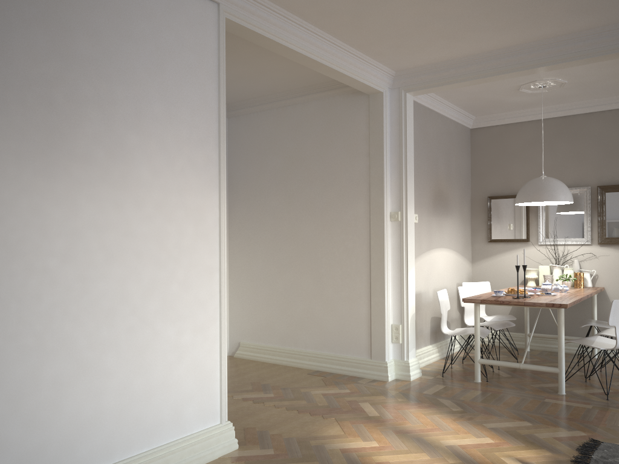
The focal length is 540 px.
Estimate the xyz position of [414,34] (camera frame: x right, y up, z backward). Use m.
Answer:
(0.78, 1.53, -3.99)

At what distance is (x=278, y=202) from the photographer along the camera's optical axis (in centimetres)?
560

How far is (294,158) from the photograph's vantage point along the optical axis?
18.0 ft

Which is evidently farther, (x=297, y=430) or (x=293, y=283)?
(x=293, y=283)

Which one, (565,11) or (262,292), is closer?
(565,11)

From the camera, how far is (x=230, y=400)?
14.0 ft

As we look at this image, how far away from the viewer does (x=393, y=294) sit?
4.95 metres

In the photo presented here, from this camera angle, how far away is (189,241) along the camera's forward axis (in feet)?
9.84

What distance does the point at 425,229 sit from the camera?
5.58 m

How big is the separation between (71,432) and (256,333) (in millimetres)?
3388

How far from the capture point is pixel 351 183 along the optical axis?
5.07 meters

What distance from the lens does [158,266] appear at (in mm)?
2828

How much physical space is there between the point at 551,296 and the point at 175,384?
11.4 feet

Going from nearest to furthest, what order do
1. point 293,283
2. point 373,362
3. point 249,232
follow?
point 373,362
point 293,283
point 249,232

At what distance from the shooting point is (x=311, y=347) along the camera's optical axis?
5.34 m

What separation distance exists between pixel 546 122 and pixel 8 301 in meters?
5.84

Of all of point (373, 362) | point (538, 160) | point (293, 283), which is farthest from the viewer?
point (538, 160)

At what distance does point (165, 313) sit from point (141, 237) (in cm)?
44

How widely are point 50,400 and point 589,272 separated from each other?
5433 mm

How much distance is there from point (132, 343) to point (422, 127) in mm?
3902

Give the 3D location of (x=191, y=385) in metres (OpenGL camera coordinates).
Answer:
(-0.66, -0.81, -3.00)

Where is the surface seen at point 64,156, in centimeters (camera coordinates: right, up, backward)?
(-110, 38, -241)
